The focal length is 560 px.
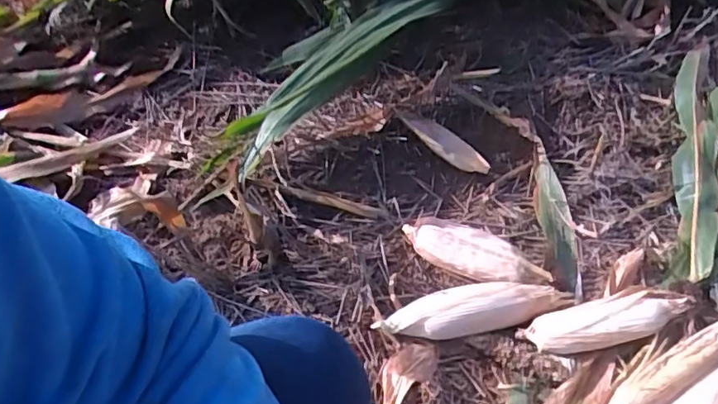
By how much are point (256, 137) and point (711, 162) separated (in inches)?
33.83

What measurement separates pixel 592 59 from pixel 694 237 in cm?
52.7

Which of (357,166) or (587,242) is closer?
(587,242)

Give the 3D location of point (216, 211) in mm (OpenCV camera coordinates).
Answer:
(-288, 20, 1138)

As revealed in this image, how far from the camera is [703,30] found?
1330mm

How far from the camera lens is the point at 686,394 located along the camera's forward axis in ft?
2.497

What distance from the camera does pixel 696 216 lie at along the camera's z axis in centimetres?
100.4

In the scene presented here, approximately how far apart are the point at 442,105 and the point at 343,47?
0.270 metres

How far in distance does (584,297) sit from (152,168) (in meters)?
0.870

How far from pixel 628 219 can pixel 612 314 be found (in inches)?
9.47

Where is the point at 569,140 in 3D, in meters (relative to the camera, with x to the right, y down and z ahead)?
(0.445, -0.131, 1.185)

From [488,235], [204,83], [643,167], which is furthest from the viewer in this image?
[204,83]

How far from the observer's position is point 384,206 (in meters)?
1.086

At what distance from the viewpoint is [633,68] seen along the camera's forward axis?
1.295 meters

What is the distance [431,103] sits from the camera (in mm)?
1252

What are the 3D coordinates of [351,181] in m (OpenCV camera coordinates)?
(-0.016, -0.042, 1.145)

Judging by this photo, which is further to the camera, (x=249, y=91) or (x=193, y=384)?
(x=249, y=91)

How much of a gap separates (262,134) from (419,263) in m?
0.392

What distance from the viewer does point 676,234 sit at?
1002 millimetres

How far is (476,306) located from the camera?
86.8 cm

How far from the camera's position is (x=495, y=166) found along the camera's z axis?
1.187 meters

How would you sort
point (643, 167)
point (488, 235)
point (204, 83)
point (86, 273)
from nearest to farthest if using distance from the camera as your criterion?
point (86, 273) < point (488, 235) < point (643, 167) < point (204, 83)

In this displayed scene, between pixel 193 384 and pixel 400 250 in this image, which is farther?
pixel 400 250
